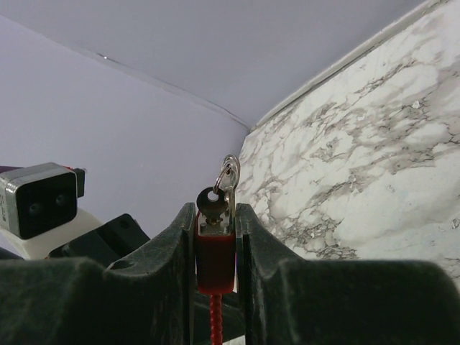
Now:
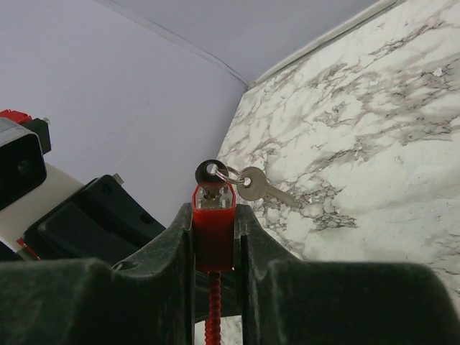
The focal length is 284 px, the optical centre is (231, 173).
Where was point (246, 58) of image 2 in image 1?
[245, 104]
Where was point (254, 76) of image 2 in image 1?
[254, 120]
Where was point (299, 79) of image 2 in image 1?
[295, 119]
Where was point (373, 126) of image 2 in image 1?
[364, 158]
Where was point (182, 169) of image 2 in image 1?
hidden
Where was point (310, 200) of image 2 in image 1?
[312, 235]
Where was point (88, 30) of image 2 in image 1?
[100, 91]
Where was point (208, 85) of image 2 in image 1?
[212, 131]
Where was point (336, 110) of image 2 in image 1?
[330, 145]
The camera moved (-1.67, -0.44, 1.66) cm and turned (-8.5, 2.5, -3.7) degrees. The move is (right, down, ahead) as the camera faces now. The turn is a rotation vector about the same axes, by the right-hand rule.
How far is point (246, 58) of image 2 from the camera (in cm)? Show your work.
Match in image 1: (245, 104)
Lens distortion: small
With the camera's turn undone = (245, 104) rotated by (8.5, -2.5, 3.7) degrees = (239, 58)
Disparity in x = 239 - 246 = -7 px, too small to triangulate
Depth by eye ~ 77.5 cm
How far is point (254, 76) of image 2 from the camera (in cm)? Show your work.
Match in image 1: (254, 120)
Lens distortion: small
With the camera's turn undone = (254, 120) rotated by (8.5, -2.5, 3.7) degrees = (247, 76)
Disparity in x = 247 - 254 = -7 px, too small to triangulate
Depth by eye ~ 84.5 cm
